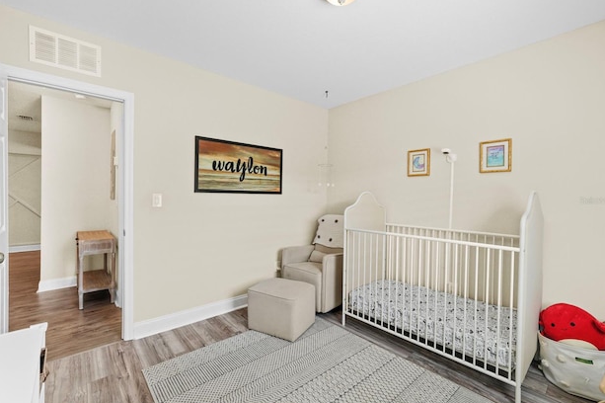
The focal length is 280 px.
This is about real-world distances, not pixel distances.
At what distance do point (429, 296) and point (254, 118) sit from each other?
252 centimetres

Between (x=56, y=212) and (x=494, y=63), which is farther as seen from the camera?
(x=56, y=212)

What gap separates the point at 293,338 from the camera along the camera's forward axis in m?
2.32

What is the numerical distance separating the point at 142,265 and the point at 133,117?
4.11ft

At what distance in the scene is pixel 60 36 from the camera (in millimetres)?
1953

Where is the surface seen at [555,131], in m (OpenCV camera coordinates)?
(1.89, -0.52, 2.08)

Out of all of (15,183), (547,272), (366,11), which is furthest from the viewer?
(15,183)

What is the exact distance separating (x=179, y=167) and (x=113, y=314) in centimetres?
169

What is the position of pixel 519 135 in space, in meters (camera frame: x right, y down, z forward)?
(1.74, -0.53, 2.24)

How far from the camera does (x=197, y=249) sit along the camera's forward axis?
8.80ft

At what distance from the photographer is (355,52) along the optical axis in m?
2.30

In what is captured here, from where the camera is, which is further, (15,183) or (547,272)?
(15,183)

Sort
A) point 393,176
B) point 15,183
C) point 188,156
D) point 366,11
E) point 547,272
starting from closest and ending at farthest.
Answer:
point 366,11 → point 547,272 → point 188,156 → point 393,176 → point 15,183

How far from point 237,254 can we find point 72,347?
1500 mm

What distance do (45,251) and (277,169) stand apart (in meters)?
3.06

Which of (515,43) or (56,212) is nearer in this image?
(515,43)

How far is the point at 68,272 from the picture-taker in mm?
3540

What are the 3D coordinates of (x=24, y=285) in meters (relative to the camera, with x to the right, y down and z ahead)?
(-3.58, 1.09, 3.50)

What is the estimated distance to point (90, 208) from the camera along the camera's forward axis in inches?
146

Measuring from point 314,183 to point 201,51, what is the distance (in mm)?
2005

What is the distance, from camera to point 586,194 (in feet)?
6.42

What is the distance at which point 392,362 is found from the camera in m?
2.05

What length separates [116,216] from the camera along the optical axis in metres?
3.21
